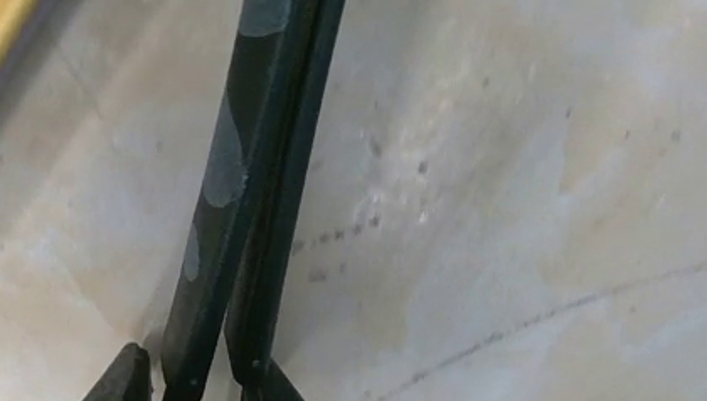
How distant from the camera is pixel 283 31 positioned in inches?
4.69

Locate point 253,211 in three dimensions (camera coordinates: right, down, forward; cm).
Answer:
(-1.8, 0.2, 13.3)

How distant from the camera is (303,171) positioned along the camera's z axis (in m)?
0.13

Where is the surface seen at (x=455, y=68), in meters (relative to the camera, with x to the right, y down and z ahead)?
(0.017, -0.023, 0.135)

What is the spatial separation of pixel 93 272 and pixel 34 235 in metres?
0.01

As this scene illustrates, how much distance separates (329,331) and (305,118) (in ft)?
0.15

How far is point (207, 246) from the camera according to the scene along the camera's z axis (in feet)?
0.43

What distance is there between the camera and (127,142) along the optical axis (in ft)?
0.43

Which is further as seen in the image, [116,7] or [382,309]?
[382,309]

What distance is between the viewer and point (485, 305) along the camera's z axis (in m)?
0.15

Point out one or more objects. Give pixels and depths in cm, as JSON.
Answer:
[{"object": "thin dark strip", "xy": [265, 105], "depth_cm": 12.5}]

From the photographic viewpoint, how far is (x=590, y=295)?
0.500ft

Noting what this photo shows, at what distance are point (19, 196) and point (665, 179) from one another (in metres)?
0.12

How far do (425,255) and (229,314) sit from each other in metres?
0.04

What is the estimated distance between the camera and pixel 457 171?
5.56 inches

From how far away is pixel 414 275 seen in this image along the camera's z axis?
0.15 meters

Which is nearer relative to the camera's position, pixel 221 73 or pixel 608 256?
pixel 221 73
